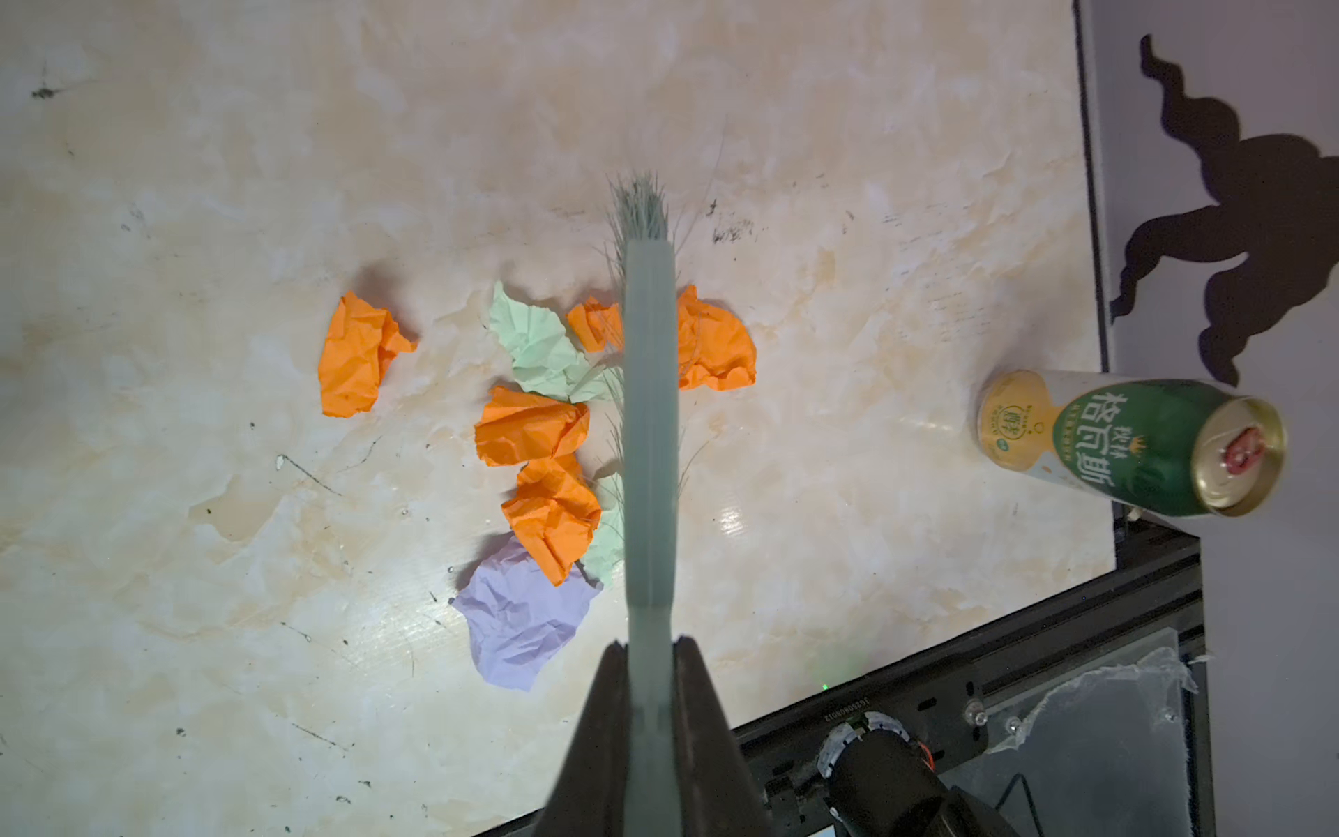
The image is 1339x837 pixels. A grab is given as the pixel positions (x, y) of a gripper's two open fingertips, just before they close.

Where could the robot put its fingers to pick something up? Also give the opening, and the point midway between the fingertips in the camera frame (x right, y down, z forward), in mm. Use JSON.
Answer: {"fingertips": [[310, 333], [411, 391]], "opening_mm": 54, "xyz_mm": [-147, -17, 241]}

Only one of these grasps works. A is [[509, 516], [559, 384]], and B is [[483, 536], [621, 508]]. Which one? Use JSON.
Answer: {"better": "B", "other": "finger_hits_object"}

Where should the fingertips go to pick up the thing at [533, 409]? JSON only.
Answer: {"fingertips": [[504, 561], [607, 449]]}

